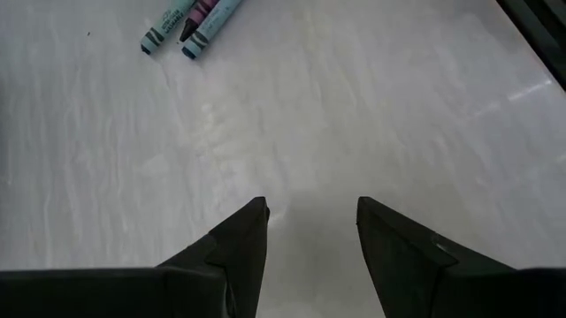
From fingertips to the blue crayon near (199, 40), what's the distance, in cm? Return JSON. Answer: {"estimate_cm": 11.8}
